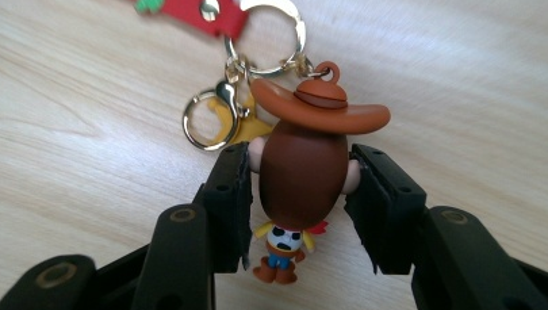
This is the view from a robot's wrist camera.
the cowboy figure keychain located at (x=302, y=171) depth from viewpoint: 7.5 centimeters.
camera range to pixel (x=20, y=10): 11.4 centimeters.
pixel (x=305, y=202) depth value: 7.7 centimeters.
